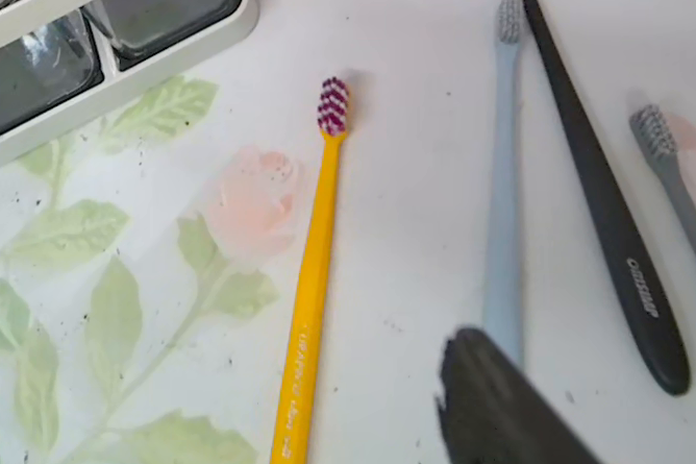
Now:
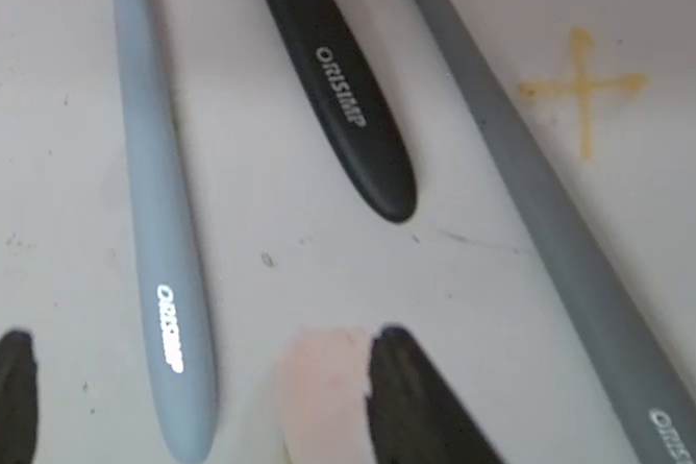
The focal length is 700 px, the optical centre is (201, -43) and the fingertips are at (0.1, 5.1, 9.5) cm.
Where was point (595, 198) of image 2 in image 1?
out of view
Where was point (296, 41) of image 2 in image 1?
[612, 251]
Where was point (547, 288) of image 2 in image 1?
out of view
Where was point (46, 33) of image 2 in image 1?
[441, 199]
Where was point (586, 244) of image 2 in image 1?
out of view
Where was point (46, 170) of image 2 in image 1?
[422, 283]
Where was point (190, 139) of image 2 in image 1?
[527, 293]
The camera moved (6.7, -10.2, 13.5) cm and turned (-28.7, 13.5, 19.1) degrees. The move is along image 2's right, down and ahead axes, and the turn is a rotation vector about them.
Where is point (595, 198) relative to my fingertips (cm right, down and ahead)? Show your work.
In image 1: out of view, so can't triangulate
Depth ~ 15.7 cm
Right of the camera ~ 8.9 cm
Down from the camera ~ 5.0 cm
From the fingertips = (right, down, depth) - fingertips = (8.9, 5.0, 15.7) - (0.1, 5.1, 9.5) = (8.8, -0.1, 6.2) cm
Would closing now pinch that exact spot? no
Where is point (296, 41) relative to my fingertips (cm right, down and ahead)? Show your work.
In image 1: (612, 251)
Lens distortion: small, but non-square pixels can throw off triangulation
Depth ~ 16.1 cm
Right of the camera = (x - centre x) * depth / focal length = (296 - 201) * 16.1 / 700 = 2.2 cm
Down from the camera = (y - centre y) * depth / focal length = (41 - (-43)) * 16.1 / 700 = 1.9 cm
From the fingertips = (right, down, depth) - fingertips = (2.2, 1.9, 16.1) - (0.1, 5.1, 9.5) = (2.1, -3.2, 6.6) cm
Would closing now pinch that exact spot? no
